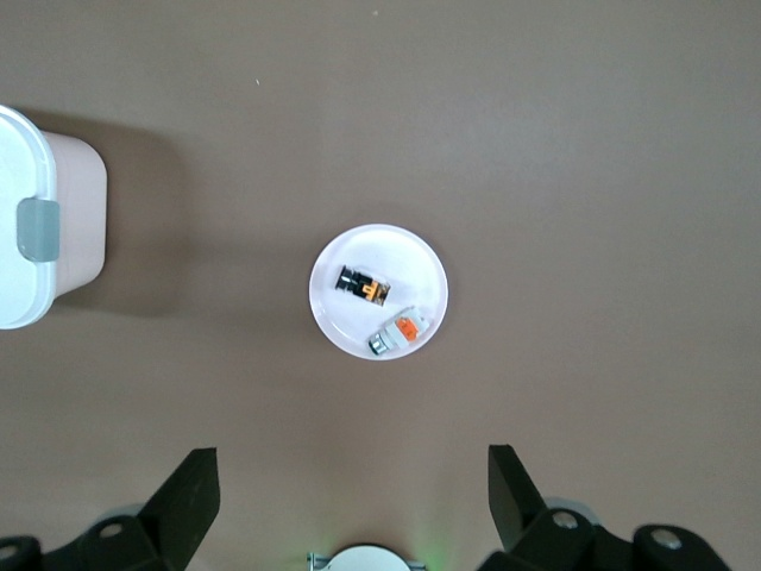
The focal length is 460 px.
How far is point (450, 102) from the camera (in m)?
0.57
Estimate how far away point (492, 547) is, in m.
0.71
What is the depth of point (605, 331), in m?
0.63
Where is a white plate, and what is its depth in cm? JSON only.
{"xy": [387, 252], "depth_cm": 61.3}
